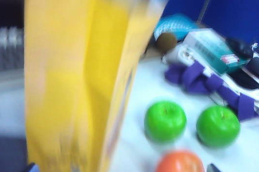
Sideways distance, fingertips to the blurred yellow bag at [76, 87]?
Answer:
From here, 5.2 cm left.
please estimate depth for the blurred yellow bag at [76, 87]
Answer:
20.0 cm.
